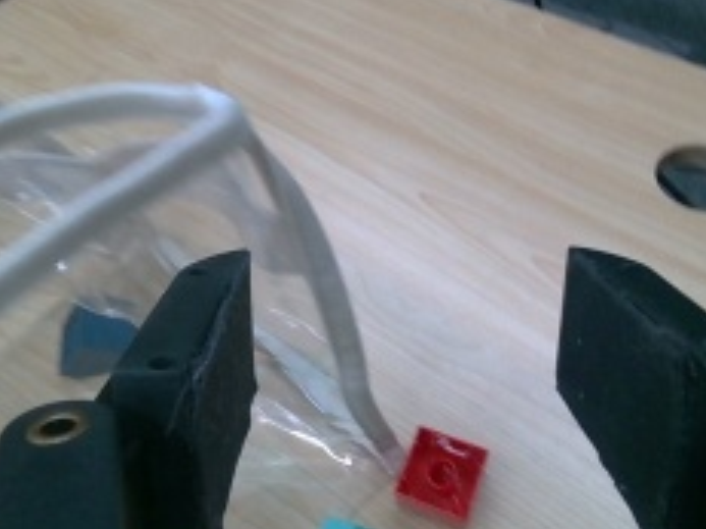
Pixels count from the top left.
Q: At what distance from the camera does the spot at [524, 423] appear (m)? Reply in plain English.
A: The estimated depth of the spot at [524, 423] from the camera is 0.304m.
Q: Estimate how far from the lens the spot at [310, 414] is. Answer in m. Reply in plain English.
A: Seen from the camera, the spot at [310, 414] lies at a depth of 0.318m.
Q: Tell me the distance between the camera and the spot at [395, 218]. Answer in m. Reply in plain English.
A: Relative to the camera, the spot at [395, 218] sits at a depth of 0.378m.
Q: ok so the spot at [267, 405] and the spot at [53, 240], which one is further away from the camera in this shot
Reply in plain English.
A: Of the spot at [267, 405] and the spot at [53, 240], the more distant from the viewpoint is the spot at [267, 405].
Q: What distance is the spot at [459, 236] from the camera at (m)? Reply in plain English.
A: In this image, the depth of the spot at [459, 236] is roughly 0.366m.
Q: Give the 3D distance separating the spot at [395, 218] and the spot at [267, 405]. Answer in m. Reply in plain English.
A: Straight-line distance, the spot at [395, 218] to the spot at [267, 405]: 0.127m.
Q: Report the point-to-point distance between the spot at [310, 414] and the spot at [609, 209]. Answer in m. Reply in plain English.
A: The distance of the spot at [310, 414] from the spot at [609, 209] is about 0.196m.
